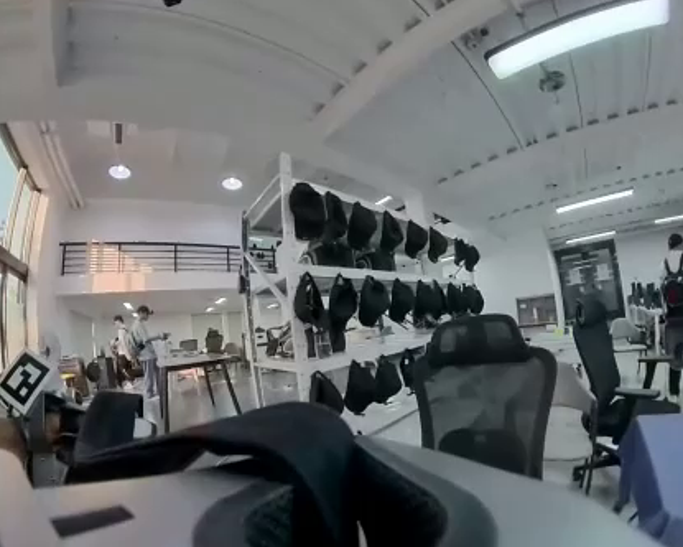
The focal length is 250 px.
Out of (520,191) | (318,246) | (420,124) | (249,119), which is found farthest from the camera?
(520,191)

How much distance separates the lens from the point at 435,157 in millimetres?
2748

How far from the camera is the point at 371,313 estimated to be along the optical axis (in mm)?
1234

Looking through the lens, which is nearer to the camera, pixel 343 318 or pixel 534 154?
pixel 343 318

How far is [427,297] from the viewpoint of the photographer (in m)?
1.538

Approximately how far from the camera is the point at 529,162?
2.665 m

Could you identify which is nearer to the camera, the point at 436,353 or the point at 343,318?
the point at 436,353

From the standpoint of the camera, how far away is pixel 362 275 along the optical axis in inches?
51.31

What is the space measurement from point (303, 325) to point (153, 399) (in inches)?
165.77

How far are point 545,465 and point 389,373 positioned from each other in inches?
35.70

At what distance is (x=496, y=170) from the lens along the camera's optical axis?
9.625 feet

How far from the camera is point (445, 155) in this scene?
8.885ft

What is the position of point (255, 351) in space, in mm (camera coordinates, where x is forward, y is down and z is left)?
(1423, 465, 528)

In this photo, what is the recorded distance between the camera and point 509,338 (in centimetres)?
70.4

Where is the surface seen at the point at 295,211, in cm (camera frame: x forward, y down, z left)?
(109.3, -27.4, 20.2)

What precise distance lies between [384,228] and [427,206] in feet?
6.437

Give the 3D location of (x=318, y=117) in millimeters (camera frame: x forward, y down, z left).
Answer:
(2035, -1350, 205)

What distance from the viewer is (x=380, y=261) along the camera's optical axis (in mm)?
1665

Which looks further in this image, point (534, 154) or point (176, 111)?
point (534, 154)

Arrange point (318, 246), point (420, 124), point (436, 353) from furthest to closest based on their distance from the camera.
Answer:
point (420, 124), point (318, 246), point (436, 353)

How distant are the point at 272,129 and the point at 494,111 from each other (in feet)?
6.573

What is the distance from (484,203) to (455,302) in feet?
9.965

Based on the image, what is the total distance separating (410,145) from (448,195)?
1439 millimetres
